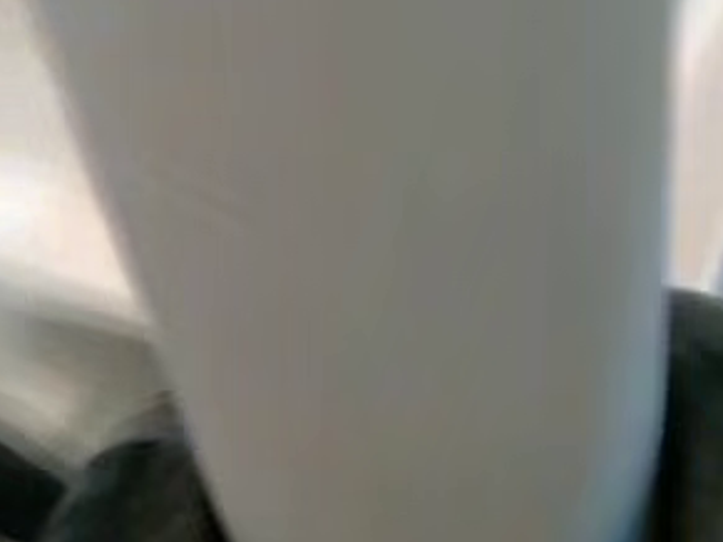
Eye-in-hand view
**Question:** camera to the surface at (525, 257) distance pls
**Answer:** ~5.6 cm

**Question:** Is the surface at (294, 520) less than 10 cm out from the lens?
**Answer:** Yes

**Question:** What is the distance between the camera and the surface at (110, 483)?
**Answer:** ~6.8 cm

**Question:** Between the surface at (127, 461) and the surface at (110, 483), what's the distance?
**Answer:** ~0.2 cm

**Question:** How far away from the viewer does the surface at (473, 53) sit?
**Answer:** ~5.2 cm

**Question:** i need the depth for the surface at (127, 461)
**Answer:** ~6.9 cm

